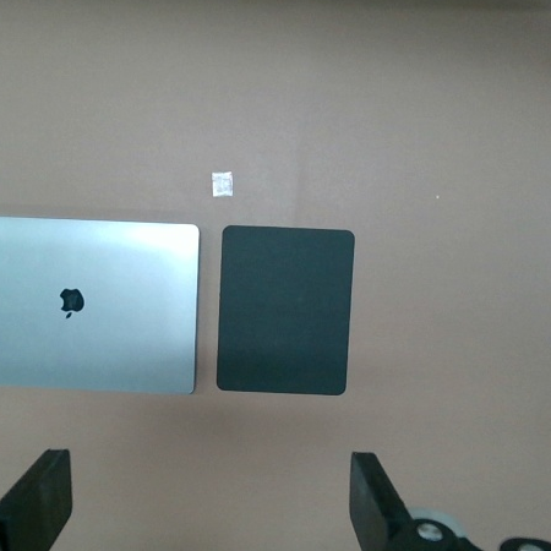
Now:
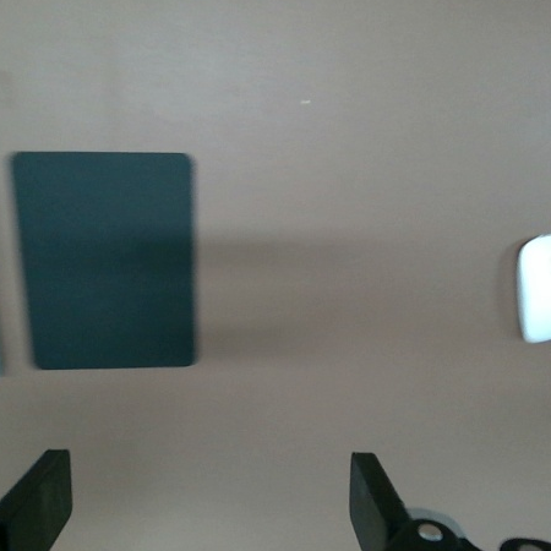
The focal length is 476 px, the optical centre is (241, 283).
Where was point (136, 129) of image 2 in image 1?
[314, 212]
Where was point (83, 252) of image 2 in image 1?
[267, 300]
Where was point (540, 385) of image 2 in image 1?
out of view
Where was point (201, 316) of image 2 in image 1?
[350, 354]
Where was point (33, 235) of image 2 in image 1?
[232, 285]
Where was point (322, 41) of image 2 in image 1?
[450, 155]
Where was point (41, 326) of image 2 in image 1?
[228, 355]
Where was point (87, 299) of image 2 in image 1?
[265, 336]
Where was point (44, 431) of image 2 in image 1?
[218, 443]
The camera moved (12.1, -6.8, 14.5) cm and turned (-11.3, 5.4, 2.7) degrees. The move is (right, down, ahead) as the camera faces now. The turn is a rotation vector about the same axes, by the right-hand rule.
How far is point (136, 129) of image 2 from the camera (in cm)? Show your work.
Match in image 1: (314, 212)
Lens distortion: small
Without the rotation = (314, 212) rotated by (11.3, -5.4, -2.7) degrees = (265, 110)
Parallax in x = 265 - 136 = 129 px
Pixels from centre = 265 - 241 = 24 px
Depth = (focal length · move right - pixels from centre · move ahead) / parallax = (476 · 12.1 - 24 · 14.5) / 129 = (5759.6 - 348) / 129 = 5411.6 / 129 = 42.0 cm
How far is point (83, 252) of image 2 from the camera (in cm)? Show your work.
Match in image 1: (267, 300)
Lens distortion: small
Without the rotation = (267, 300) rotated by (11.3, -5.4, -2.7) degrees = (221, 205)
Parallax in x = 221 - 83 = 138 px
Pixels from centre = 221 - 241 = -20 px
Depth = (focal length · move right - pixels from centre · move ahead) / parallax = (476 · 12.1 - (-20) · 14.5) / 138 = (5759.6 - (-290)) / 138 = 6049.6 / 138 = 43.8 cm
